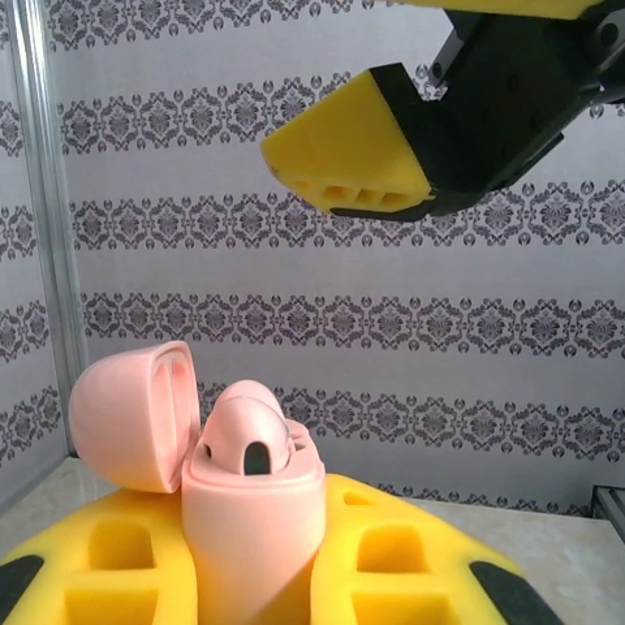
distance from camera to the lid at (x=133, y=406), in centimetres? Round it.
7

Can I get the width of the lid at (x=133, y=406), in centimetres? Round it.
2

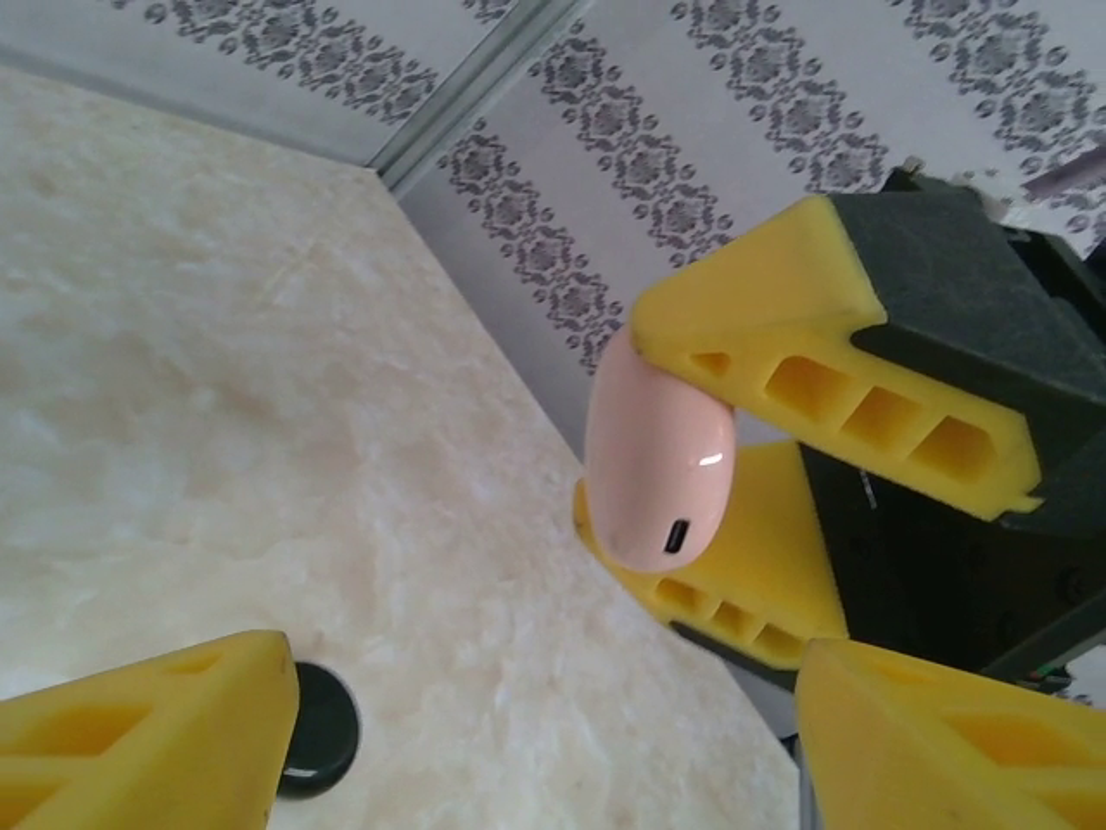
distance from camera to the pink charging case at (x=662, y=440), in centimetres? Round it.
11

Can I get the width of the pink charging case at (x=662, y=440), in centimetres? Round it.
3

